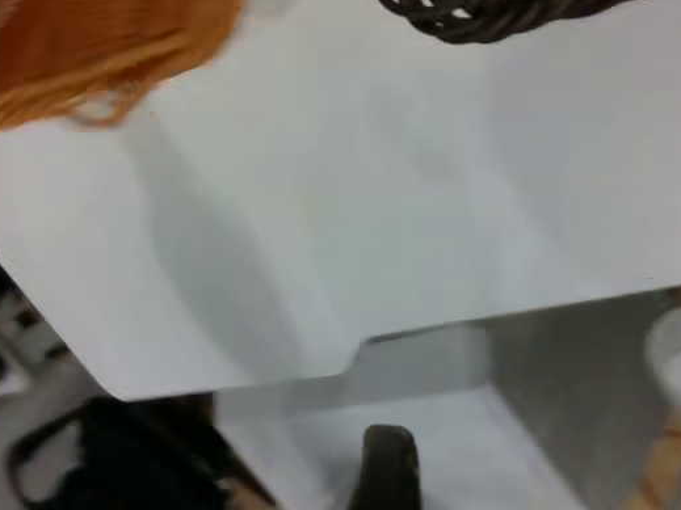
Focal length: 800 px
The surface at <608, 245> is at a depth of 397 mm.
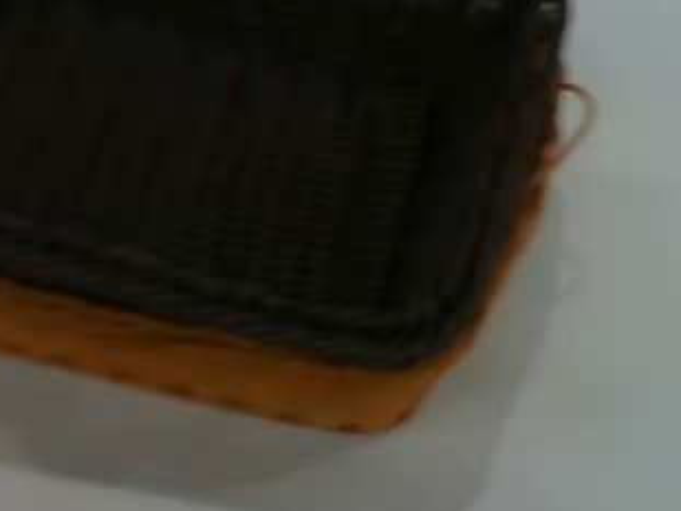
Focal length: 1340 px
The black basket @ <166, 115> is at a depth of 654 mm.
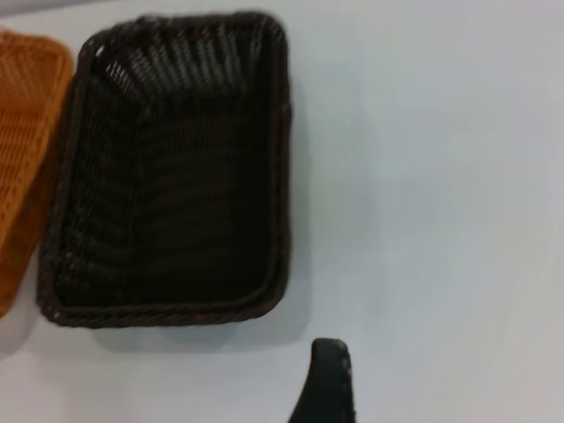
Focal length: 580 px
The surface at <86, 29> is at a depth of 744 mm.
